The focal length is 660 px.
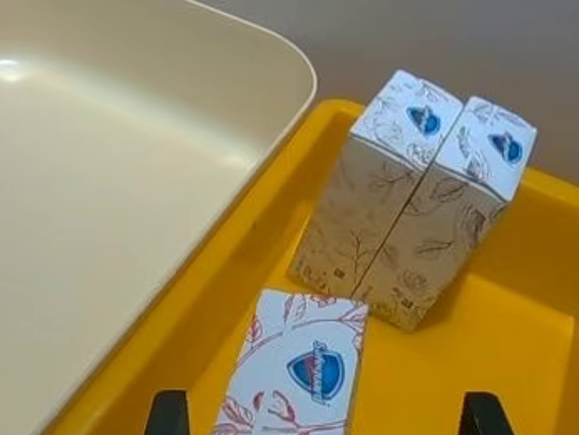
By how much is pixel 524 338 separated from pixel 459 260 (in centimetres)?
8.5

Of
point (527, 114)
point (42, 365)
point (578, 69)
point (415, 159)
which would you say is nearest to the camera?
point (415, 159)

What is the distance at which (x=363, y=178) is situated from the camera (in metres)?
0.28

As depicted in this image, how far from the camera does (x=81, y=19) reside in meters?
0.41

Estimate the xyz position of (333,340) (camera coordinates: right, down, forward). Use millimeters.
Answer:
(13, 36, 192)

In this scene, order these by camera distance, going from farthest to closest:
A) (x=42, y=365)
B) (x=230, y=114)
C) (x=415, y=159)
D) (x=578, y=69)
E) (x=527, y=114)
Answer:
(x=230, y=114) > (x=527, y=114) > (x=578, y=69) > (x=42, y=365) > (x=415, y=159)

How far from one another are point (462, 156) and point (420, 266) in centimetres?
5.6

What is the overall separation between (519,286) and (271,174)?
15.7 centimetres

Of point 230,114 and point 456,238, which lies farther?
point 230,114

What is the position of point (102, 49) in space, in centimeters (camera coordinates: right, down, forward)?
(-11.5, -10.3, 41.7)

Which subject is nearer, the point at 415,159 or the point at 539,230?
the point at 415,159

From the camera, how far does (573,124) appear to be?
12.92 inches

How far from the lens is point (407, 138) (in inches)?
10.79

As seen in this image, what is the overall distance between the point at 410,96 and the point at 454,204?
56mm

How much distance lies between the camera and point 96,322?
0.31 metres

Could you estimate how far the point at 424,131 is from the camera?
0.924 feet

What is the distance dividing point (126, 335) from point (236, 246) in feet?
0.21

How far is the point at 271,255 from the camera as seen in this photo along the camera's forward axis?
319 mm

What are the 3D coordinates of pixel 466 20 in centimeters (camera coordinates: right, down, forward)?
(8.4, -9.3, 32.3)

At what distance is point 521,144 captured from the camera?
285 mm

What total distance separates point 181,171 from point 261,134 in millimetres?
52

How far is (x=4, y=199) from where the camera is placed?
14.00 inches

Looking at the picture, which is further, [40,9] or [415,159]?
[40,9]
